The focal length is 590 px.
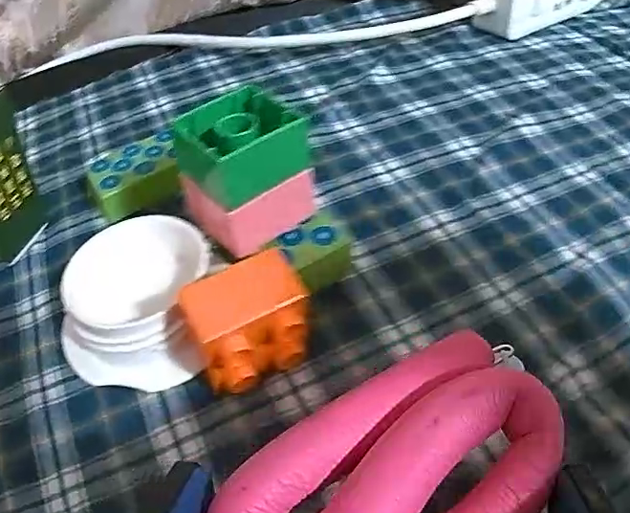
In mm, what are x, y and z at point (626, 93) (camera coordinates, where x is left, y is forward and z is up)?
(-172, 289, 96)

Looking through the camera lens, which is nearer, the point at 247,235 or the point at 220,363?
the point at 220,363

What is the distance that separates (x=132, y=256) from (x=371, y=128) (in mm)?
133

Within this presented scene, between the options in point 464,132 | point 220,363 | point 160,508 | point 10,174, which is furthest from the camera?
point 464,132

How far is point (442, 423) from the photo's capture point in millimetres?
106

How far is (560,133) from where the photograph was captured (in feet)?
0.854

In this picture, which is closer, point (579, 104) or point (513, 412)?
point (513, 412)

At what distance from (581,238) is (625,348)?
0.054 meters

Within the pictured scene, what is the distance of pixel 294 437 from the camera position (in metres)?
0.111

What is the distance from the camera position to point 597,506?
0.088 metres

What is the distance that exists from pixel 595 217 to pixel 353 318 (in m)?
0.109

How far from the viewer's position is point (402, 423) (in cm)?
10.7

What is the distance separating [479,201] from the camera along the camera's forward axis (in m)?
0.226

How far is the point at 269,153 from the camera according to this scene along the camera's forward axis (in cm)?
16.9

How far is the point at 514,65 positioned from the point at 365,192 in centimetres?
15.0

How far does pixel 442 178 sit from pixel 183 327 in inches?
4.90

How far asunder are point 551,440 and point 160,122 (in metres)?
0.248

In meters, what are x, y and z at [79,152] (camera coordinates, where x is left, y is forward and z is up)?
(0.119, 0.278, 0.054)

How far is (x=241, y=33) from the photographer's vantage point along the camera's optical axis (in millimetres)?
360

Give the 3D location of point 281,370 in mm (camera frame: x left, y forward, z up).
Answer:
(10, 175, -34)

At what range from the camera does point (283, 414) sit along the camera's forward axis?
0.165 m

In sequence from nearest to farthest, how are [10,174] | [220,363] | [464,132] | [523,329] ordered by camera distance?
1. [220,363]
2. [523,329]
3. [10,174]
4. [464,132]

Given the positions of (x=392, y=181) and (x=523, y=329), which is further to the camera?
(x=392, y=181)
